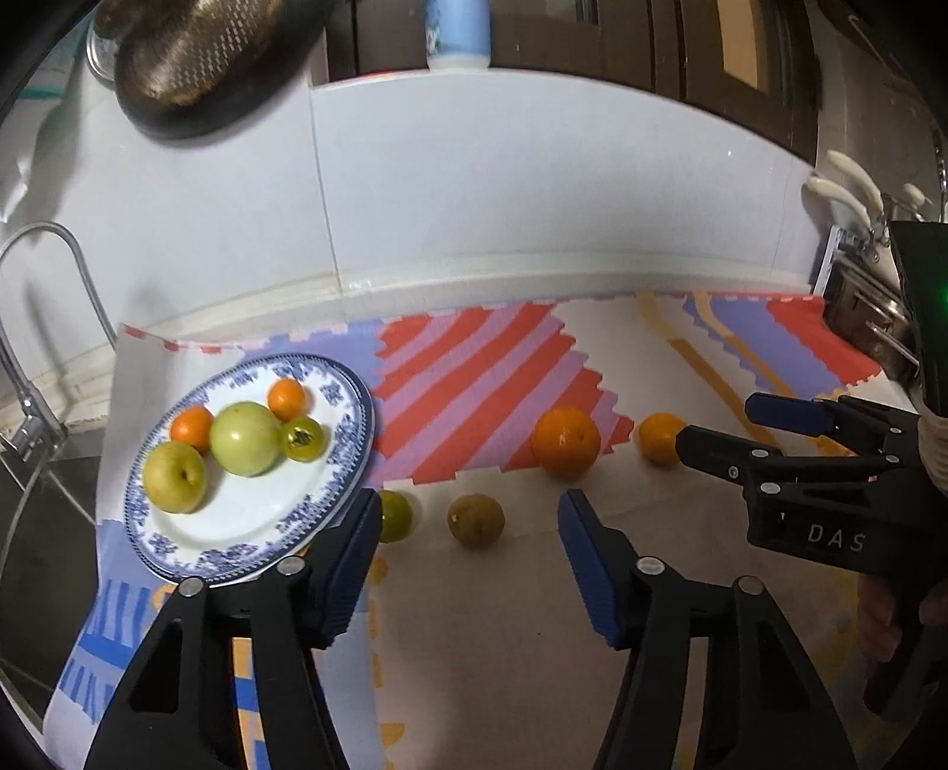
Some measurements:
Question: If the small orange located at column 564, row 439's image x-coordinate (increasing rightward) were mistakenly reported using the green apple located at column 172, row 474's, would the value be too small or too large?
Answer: too small

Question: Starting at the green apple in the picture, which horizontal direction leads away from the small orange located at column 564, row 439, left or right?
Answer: left

